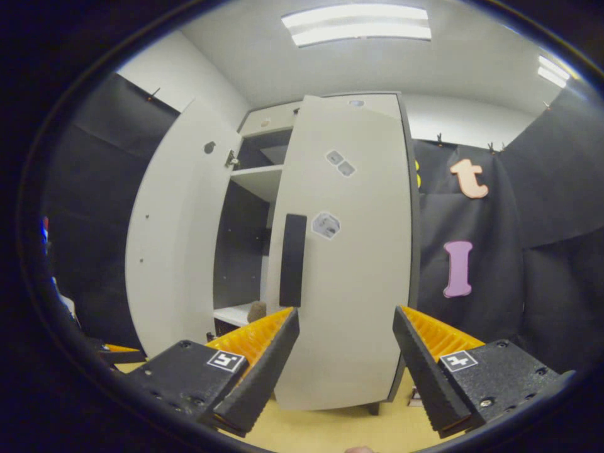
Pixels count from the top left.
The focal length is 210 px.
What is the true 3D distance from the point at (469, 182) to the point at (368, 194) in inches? The distance is about 32.2 inches.
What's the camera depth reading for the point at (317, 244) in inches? The depth is 14.2 inches.
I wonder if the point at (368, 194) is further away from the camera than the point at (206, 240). no
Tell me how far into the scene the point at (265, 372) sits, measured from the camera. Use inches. The depth is 2.9 inches.
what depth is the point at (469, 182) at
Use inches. 28.9 inches from the camera.
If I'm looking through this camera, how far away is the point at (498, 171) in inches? I'd say 26.7 inches.
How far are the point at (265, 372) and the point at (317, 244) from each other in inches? They're about 11.6 inches apart.
